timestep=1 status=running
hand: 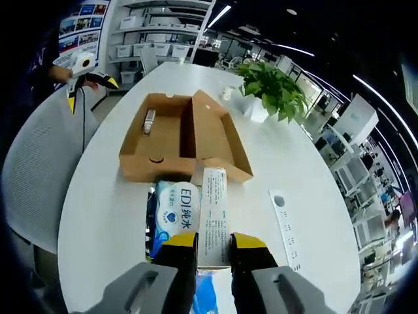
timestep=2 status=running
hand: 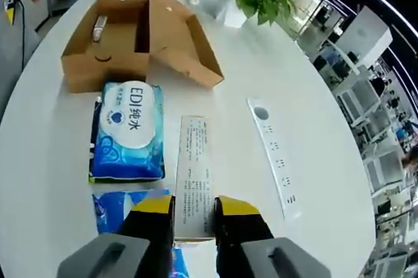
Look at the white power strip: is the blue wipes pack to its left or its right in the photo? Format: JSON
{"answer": "left"}
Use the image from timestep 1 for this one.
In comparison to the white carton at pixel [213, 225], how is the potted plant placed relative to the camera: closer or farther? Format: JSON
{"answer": "farther"}
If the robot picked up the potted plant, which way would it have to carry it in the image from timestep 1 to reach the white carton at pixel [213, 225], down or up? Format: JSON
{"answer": "down"}
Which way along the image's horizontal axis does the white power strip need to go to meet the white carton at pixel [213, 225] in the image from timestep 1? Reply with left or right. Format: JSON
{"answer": "left"}
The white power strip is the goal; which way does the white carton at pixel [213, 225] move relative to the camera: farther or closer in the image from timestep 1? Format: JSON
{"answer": "farther"}
